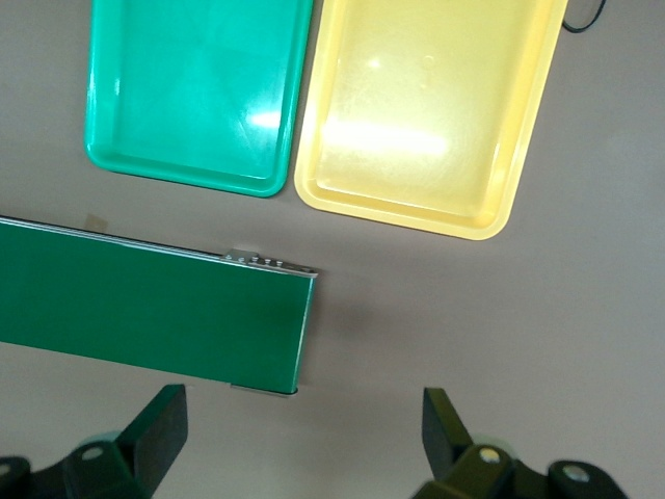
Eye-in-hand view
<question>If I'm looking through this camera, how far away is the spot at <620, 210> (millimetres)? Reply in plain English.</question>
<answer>Measured from the camera, the spot at <620, 210> is 506 millimetres away.</answer>
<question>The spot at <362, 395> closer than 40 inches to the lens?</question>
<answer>Yes.</answer>
